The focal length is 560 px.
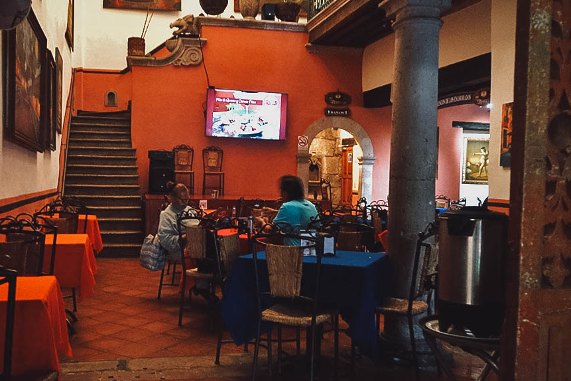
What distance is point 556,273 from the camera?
5.25ft

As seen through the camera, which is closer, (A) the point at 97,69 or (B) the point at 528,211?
(B) the point at 528,211

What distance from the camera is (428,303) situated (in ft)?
13.2

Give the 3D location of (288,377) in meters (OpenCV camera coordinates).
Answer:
(0.02, 1.16, 3.46)

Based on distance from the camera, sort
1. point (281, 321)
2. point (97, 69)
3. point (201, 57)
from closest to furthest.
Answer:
1. point (281, 321)
2. point (201, 57)
3. point (97, 69)

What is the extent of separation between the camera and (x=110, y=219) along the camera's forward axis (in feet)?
29.0

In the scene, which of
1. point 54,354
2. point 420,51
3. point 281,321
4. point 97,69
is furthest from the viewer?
point 97,69

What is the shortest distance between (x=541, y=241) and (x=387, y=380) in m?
2.19

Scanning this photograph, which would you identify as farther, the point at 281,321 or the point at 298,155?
the point at 298,155

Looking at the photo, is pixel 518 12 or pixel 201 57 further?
pixel 201 57

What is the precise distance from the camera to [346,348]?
4129 millimetres

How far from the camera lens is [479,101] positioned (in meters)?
9.97

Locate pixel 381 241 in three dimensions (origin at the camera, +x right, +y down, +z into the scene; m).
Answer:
(1.04, 0.56, 6.14)

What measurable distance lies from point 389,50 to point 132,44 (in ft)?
16.1

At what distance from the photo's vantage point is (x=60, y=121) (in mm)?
8769

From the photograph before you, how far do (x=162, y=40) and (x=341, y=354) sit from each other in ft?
38.0

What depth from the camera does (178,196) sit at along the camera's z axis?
5.13 metres

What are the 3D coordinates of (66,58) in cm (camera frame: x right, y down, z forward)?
(-404, -243, 1006)

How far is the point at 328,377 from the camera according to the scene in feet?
11.5

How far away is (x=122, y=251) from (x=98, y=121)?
402 cm

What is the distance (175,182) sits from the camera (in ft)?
32.9

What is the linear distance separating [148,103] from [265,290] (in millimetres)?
7667

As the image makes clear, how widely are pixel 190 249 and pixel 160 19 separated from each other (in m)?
10.8
